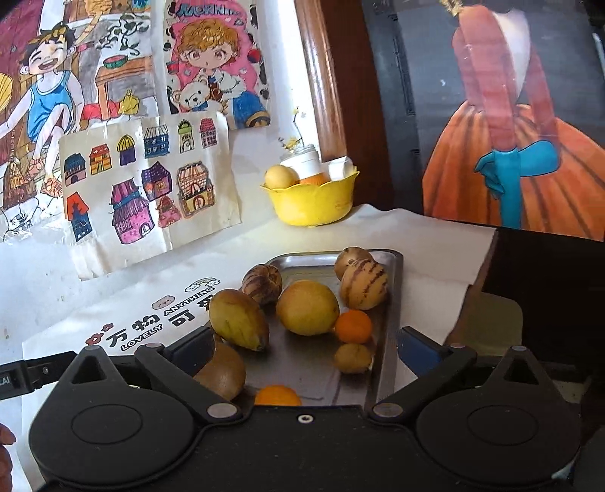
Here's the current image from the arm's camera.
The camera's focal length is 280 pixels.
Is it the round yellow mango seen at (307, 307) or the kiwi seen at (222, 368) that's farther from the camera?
the round yellow mango
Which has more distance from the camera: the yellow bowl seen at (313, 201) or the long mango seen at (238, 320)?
the yellow bowl
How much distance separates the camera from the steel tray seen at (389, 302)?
27.7 centimetres
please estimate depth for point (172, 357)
8.6 centimetres
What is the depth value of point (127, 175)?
41.3 centimetres
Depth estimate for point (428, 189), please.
75.3 centimetres
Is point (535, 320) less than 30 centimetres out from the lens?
no
